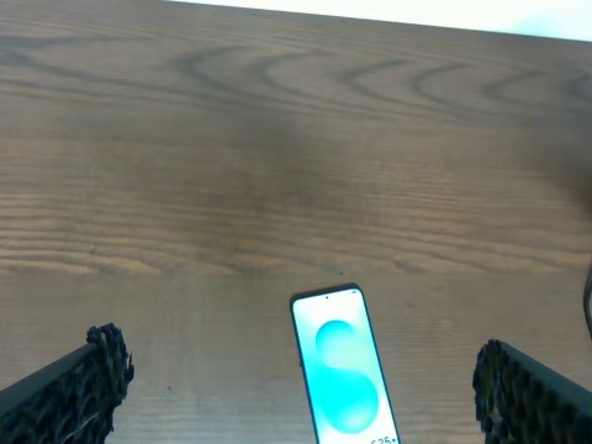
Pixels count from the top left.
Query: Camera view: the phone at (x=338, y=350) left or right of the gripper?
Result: Looks like right.
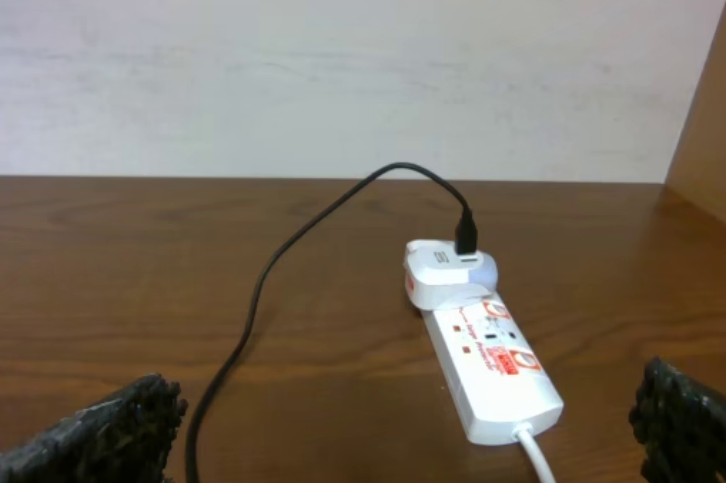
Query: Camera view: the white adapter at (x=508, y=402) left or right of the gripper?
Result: Looks like right.
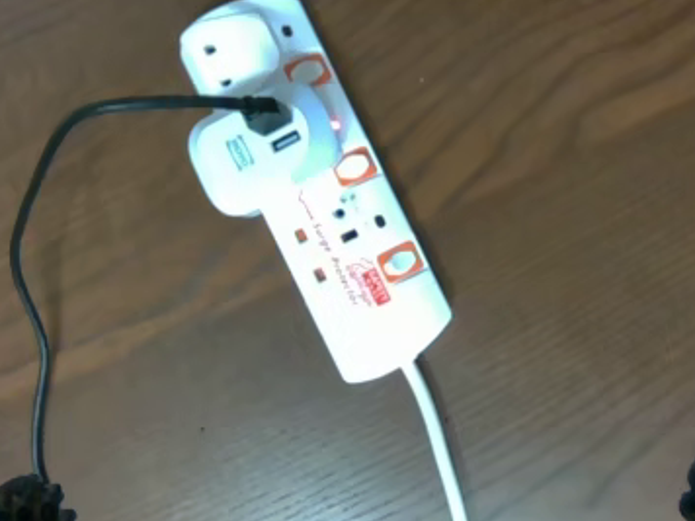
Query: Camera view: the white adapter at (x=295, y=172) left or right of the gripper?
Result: Looks like left.
